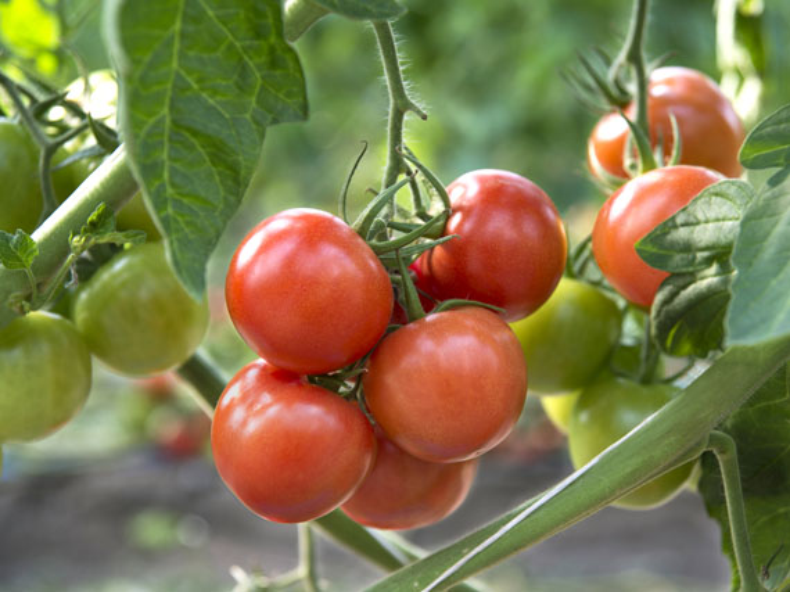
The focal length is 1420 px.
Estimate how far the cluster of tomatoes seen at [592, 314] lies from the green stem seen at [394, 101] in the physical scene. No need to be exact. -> about 161 mm
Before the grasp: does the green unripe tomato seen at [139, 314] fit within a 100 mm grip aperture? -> yep
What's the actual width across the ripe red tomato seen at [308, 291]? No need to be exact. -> about 60 mm
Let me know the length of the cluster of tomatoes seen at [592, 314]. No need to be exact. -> about 189 mm
